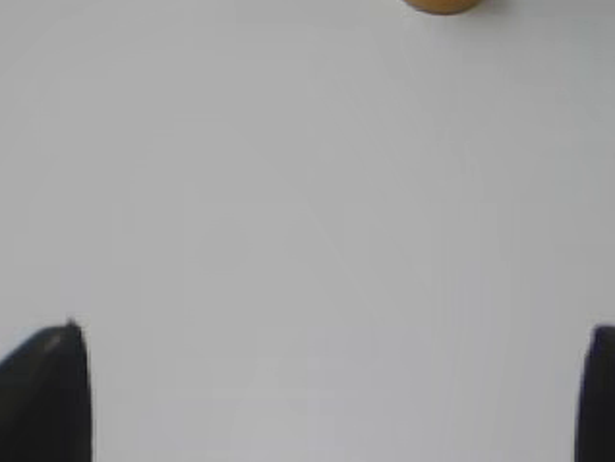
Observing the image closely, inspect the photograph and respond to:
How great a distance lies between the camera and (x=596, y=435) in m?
0.113

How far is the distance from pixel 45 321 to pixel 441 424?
0.518ft

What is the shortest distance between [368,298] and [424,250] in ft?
0.111

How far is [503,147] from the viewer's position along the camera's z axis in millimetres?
430

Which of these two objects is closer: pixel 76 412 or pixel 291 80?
pixel 76 412

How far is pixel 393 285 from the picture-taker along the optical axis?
1.269ft

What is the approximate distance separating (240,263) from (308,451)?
0.282 ft

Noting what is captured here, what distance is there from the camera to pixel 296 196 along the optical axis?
41.6 cm

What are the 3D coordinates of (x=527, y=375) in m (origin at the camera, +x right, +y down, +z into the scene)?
(0.082, 0.054, 0.361)

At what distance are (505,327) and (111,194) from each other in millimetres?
178

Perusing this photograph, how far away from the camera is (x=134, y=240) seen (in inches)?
15.86

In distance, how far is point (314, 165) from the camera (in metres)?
0.427

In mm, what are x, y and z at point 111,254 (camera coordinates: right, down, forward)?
(-82, 9, 399)

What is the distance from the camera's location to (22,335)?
0.376m

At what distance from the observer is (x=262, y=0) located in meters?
0.499

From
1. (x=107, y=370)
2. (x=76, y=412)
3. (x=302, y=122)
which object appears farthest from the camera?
(x=302, y=122)

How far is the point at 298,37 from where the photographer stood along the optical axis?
0.480 m

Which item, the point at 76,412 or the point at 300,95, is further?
the point at 300,95

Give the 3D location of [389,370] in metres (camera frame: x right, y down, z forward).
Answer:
(0.031, 0.052, 0.364)

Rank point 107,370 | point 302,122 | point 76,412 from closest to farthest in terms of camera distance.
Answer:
point 76,412
point 107,370
point 302,122

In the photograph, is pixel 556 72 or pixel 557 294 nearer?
pixel 557 294

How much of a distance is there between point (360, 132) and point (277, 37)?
79 millimetres

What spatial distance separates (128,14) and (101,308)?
18.3 cm
